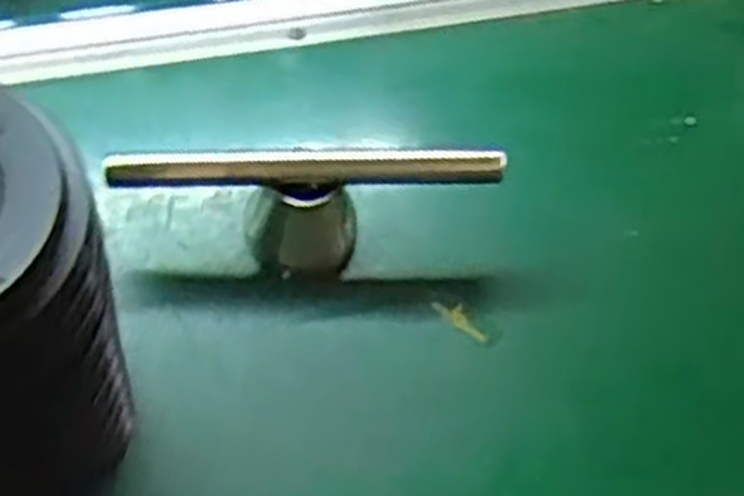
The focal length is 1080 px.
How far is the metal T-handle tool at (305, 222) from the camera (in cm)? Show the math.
Opposite edges: (103, 179), (507, 169)
Actual size across the line of sight ≈ 21.3 cm
Size in the image = sqrt((507 - 103)^2 + (179 - 169)^2) = 404 px
Distance = focal length * actual size / size in the image = 1080 * 21.3 / 404 = 56.9 cm
